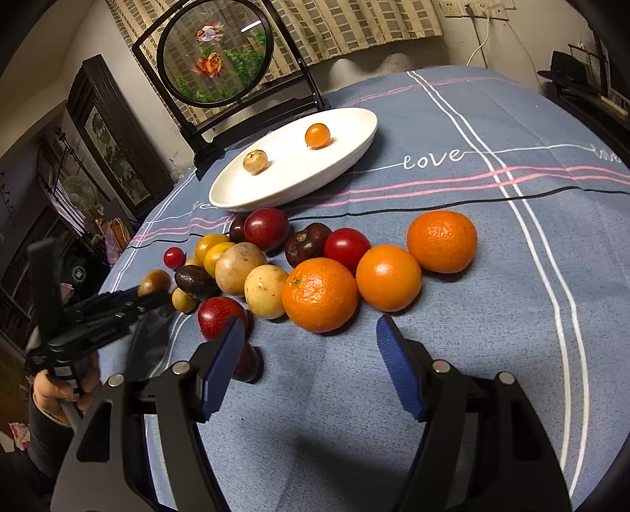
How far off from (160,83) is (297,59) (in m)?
0.359

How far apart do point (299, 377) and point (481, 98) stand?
16.74 inches

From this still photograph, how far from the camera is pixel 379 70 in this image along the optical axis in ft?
2.663

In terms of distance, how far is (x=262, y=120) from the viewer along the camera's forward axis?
498mm

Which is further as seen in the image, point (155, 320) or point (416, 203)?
point (155, 320)

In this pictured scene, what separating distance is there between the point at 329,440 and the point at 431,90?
0.492 meters

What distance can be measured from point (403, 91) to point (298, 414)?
0.505 metres

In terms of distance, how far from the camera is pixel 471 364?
9.5 centimetres

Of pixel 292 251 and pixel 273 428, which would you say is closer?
pixel 273 428

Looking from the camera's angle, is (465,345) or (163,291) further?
(163,291)

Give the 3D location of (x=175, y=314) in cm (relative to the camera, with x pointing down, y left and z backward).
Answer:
(6.1, 14.6, -22.6)

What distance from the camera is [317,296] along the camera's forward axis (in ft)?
0.426

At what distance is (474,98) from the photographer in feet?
0.814

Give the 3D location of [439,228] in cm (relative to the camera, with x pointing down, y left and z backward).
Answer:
(-1.6, -7.0, -12.0)

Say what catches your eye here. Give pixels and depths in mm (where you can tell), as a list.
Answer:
- counter (492, 295): 111 mm
- dark-framed round screen (215, 51)

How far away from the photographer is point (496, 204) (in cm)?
14.3

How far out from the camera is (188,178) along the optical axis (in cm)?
58.1

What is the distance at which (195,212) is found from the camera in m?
0.364
